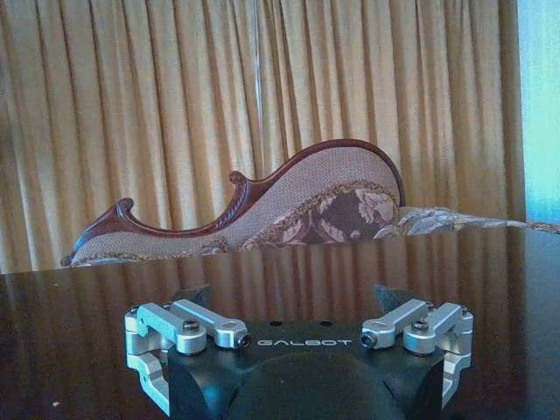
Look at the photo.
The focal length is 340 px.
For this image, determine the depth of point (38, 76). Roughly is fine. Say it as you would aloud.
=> two hundred twelve centimetres
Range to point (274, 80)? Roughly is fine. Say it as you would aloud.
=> two hundred fifteen centimetres
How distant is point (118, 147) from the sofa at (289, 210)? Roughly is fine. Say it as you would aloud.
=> one hundred thirty-three centimetres
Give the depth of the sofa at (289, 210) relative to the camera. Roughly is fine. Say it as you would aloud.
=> one hundred forty-seven centimetres
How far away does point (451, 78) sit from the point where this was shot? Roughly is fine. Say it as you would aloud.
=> two hundred nineteen centimetres
